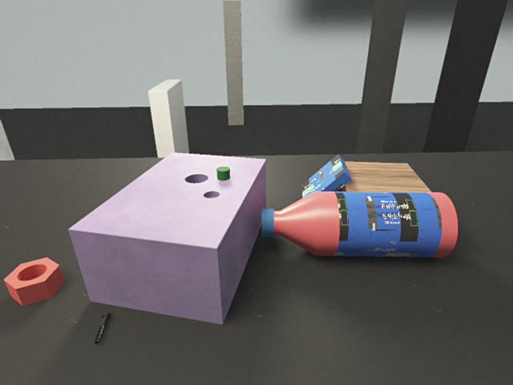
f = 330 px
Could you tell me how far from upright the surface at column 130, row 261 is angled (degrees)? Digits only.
0
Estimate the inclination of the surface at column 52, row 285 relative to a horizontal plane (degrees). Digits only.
90
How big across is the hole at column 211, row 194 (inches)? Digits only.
0.6
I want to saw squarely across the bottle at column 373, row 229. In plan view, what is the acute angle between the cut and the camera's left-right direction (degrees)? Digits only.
88
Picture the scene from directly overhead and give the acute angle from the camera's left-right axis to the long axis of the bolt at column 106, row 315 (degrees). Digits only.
83
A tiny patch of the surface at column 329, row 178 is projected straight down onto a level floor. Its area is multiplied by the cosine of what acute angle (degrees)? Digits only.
46
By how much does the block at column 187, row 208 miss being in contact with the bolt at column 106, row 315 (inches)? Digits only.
0.5
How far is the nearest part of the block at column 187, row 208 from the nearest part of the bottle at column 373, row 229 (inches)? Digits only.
0.3
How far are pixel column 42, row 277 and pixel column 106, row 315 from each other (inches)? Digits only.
3.0
